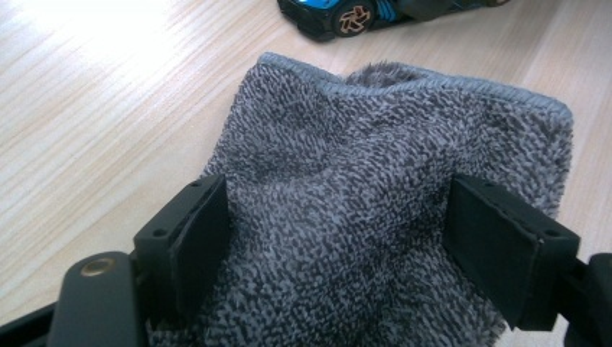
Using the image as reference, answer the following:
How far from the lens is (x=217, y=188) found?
90 millimetres

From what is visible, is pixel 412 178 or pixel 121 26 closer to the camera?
pixel 412 178

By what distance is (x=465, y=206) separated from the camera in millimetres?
83

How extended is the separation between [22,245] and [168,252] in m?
0.103

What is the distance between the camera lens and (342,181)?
8.8cm

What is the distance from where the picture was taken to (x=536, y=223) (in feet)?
0.215

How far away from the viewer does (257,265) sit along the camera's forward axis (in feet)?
0.271

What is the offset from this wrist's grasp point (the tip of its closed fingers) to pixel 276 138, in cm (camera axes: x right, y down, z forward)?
(-2.0, -2.0, 0.1)

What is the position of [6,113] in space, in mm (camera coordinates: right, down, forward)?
(-143, -29, 149)

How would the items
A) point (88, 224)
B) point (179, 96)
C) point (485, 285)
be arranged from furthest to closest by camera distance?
point (179, 96) > point (88, 224) > point (485, 285)

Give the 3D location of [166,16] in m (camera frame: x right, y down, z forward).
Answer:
(-0.080, -0.090, 0.177)

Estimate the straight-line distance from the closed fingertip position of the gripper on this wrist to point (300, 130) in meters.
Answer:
0.026

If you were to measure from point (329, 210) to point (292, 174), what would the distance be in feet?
0.097

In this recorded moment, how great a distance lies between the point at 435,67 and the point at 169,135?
0.137m

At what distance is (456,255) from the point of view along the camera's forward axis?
0.285ft

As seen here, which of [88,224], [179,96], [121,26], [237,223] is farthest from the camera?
[121,26]

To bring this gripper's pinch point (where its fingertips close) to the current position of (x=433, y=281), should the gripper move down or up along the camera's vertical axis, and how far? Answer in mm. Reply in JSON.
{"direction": "down", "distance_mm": 22}

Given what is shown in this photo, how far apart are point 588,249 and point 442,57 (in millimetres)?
108

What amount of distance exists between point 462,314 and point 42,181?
0.549 feet

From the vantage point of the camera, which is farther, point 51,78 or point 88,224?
point 51,78

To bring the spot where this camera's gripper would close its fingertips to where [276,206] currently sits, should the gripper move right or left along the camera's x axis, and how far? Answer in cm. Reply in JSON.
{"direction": "left", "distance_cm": 1.8}

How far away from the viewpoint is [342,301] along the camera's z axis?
3.25 inches

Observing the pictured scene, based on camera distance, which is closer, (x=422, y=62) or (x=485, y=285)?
(x=485, y=285)

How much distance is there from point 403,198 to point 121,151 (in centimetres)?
12.4

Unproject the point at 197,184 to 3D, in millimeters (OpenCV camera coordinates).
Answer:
(-32, 3, 92)

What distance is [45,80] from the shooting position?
0.517 feet

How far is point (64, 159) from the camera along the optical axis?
0.455ft
